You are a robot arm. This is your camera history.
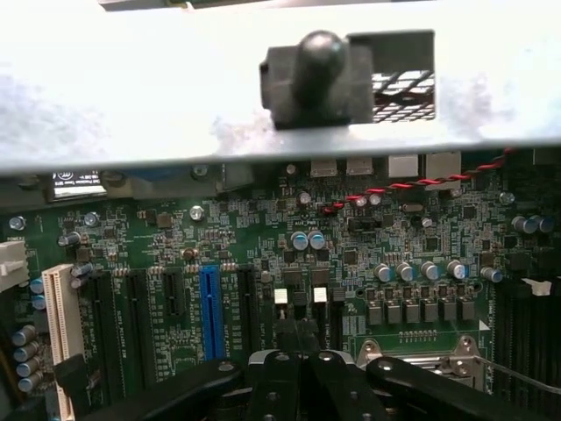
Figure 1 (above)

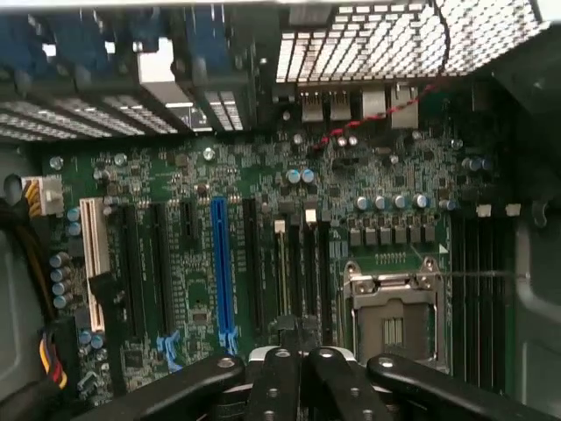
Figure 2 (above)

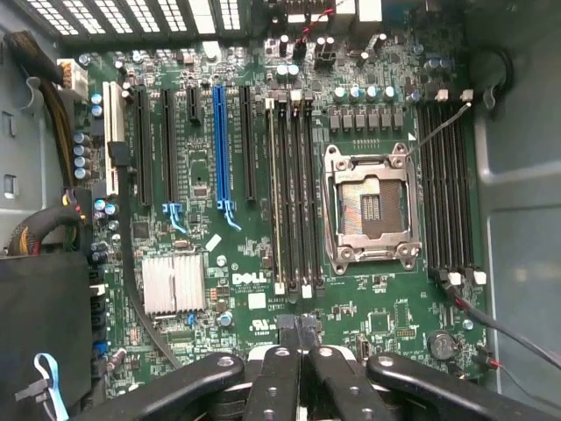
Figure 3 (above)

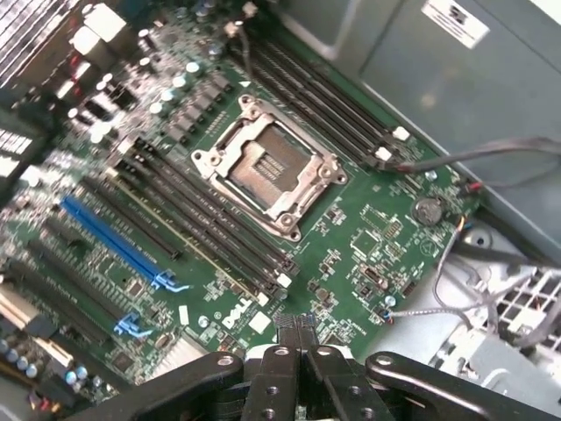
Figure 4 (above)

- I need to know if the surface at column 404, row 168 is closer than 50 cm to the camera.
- yes
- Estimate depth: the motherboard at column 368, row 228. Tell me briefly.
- Somewhere near 26.3 cm.
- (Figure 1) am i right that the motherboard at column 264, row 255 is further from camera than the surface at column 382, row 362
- yes
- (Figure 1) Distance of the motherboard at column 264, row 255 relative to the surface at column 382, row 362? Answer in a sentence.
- I'd say 10.2 cm.
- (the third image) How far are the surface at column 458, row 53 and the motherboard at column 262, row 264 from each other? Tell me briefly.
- 24.0 cm
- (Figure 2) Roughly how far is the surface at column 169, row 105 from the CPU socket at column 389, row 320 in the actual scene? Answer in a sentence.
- It comes to 19.7 cm.
